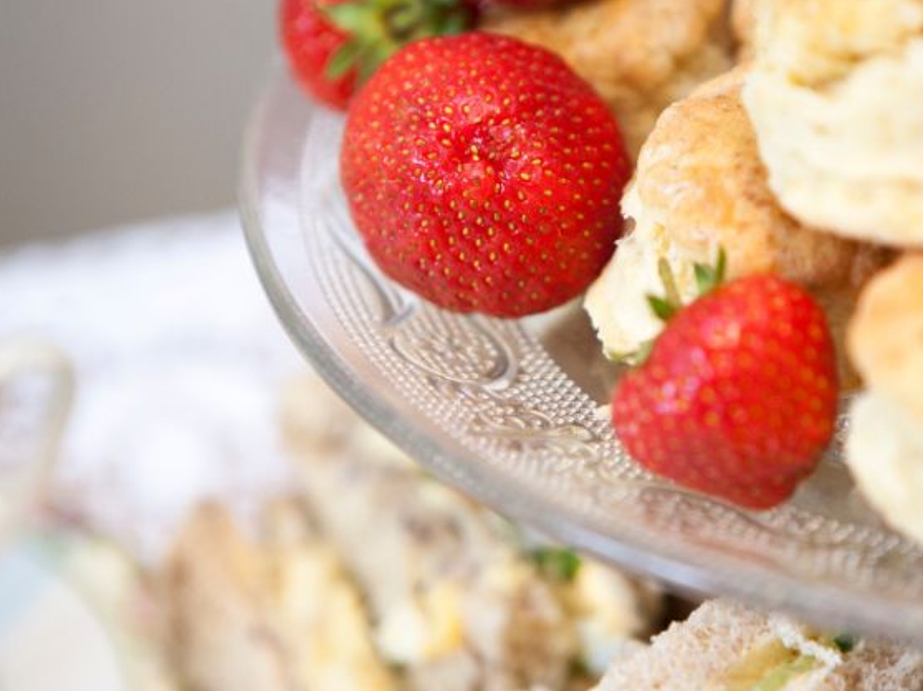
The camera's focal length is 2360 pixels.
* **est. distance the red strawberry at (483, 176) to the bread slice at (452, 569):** 0.12m
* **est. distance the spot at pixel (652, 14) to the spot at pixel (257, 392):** 0.24m
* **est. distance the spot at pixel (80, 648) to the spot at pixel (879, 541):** 0.22m
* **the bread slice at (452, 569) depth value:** 0.46m
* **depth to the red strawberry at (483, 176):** 0.36m
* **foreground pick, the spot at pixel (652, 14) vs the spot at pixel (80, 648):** The spot at pixel (652, 14)
